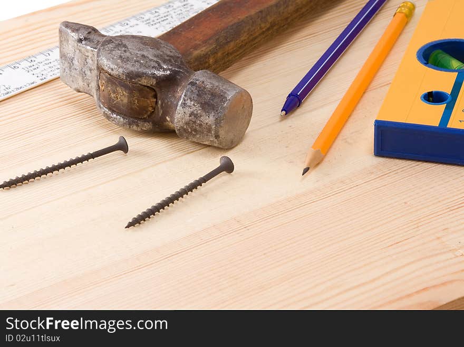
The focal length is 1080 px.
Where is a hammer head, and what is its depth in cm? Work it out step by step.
Pixel: (153, 86)
Opposite edges: (59, 47), (246, 128)
Size in pixels = sqrt((246 - 59)^2 + (128 - 47)^2) = 204 px
Actual size ≈ 10.0 cm
Depth = focal length * actual size / size in pixels = 1080 * 10.0 / 204 = 52.9 cm
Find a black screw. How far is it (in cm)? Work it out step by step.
Pixel: (183, 191)
Opposite edges: (126, 227), (231, 161)
Size in pixels = sqrt((231 - 126)^2 + (227 - 161)^2) = 124 px
Actual size ≈ 5.7 cm
Depth = focal length * actual size / size in pixels = 1080 * 5.7 / 124 = 49.6 cm
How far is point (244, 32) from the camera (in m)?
0.607
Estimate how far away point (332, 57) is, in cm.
60.3
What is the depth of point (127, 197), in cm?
51.0
